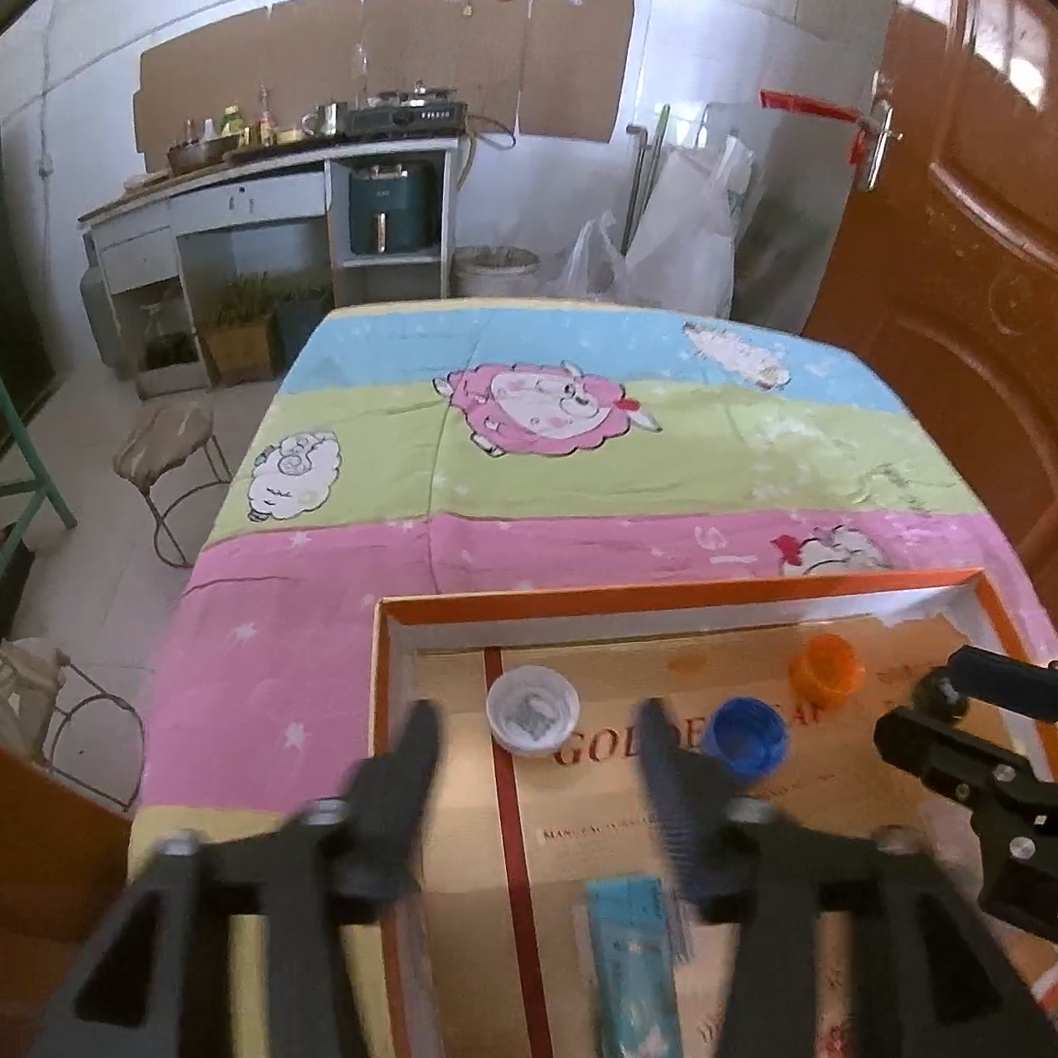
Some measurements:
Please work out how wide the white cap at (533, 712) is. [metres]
0.031 m

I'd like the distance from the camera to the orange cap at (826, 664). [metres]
0.191 m

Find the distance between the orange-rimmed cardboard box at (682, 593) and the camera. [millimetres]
180 mm

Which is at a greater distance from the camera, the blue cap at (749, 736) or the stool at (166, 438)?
The stool

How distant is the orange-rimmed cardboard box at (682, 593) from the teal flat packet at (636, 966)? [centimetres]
12.6 cm

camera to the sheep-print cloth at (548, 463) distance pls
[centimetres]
26.6 cm

